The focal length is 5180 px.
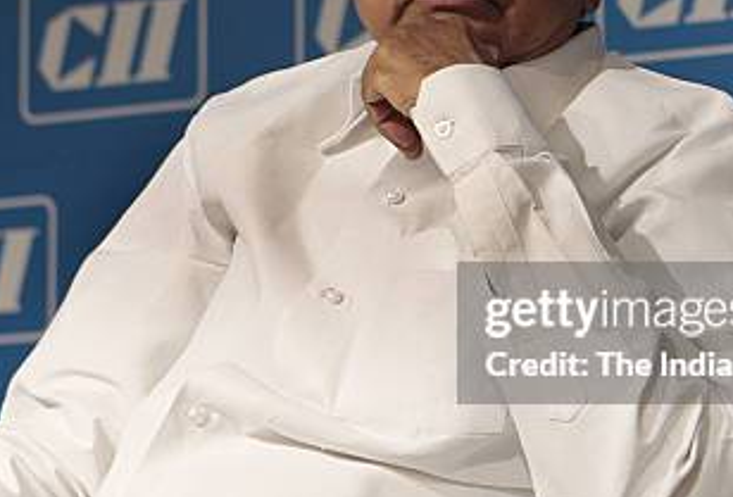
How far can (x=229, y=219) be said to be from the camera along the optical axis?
513cm

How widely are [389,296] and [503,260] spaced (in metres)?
0.29

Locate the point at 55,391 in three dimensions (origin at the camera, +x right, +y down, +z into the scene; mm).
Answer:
(-305, 140, 5094)

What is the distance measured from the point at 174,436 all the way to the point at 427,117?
384 mm

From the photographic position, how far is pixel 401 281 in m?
4.74

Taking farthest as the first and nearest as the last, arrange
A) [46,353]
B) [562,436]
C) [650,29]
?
1. [650,29]
2. [46,353]
3. [562,436]

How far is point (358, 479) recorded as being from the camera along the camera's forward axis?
4449 millimetres

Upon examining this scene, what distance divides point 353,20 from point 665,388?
4.05 meters

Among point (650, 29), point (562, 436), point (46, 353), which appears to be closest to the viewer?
point (562, 436)

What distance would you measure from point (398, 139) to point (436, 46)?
93 millimetres

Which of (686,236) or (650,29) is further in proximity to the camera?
(650,29)

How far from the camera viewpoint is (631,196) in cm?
460

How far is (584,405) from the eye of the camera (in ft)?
14.0

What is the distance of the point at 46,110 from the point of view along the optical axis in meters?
8.77

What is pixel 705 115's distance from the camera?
4.74 m

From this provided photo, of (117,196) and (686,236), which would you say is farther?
(117,196)

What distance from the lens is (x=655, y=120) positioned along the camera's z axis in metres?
4.72

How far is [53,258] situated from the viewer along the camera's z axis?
8.68 metres

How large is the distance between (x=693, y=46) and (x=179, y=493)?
131 inches

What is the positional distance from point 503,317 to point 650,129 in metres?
0.34

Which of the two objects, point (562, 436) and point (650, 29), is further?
point (650, 29)

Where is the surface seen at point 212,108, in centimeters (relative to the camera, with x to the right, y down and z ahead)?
(-16, -14, 527)

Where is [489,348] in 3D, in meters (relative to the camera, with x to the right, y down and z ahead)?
(0.11, 0.09, 4.48)
